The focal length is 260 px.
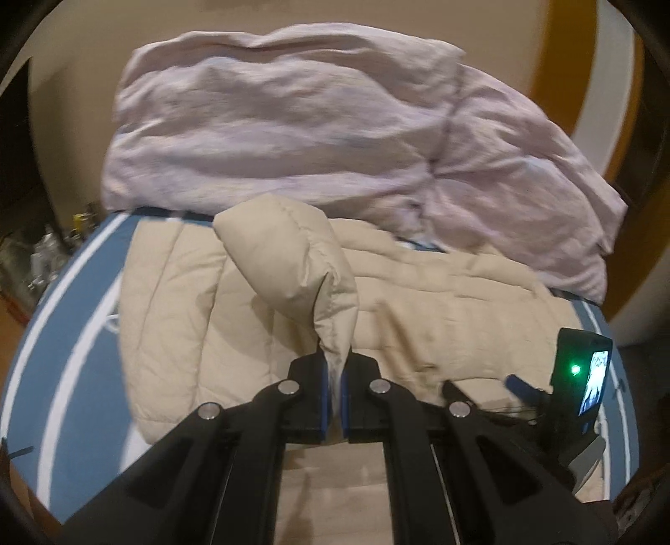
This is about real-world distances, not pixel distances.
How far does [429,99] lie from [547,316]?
383 mm

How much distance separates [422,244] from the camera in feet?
1.359

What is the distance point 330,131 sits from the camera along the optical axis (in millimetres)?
324

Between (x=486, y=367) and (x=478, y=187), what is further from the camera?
(x=478, y=187)

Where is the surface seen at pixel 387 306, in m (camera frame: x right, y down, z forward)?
(0.059, 0.036, 0.274)

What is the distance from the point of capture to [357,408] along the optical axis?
0.071 m

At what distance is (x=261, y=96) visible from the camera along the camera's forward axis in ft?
0.974

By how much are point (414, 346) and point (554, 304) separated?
0.956 ft

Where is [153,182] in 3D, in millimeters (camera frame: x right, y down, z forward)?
(-307, -155, 341)

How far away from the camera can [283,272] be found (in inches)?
4.16

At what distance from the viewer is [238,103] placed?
0.306m

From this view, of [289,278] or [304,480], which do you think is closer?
[289,278]

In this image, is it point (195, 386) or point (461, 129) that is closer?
point (195, 386)

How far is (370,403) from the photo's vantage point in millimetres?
73

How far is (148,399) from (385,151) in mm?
388

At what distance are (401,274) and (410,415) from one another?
270mm

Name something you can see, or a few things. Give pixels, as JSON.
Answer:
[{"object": "green light", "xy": [575, 369]}, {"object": "beige wall", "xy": [84, 50]}]

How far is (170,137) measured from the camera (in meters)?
0.320
